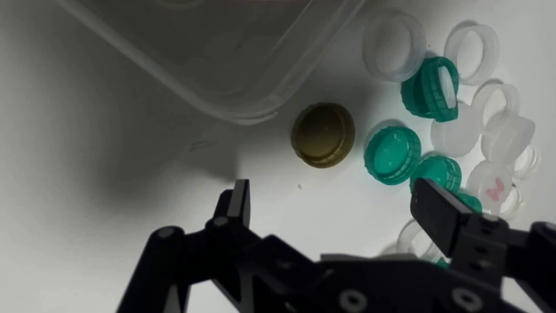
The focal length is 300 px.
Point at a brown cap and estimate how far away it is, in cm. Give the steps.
Pixel: (323, 131)
Opposite edges: (323, 103), (323, 168)
Apparent size = 168 - 103 = 65 px
Physical size ~ 4.0 cm
Distance from the camera = focal length * physical size / apparent size = 300 * 4.0 / 65 = 18.5 cm
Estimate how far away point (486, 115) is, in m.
0.231
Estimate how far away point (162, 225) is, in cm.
16.7
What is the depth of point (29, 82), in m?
0.133
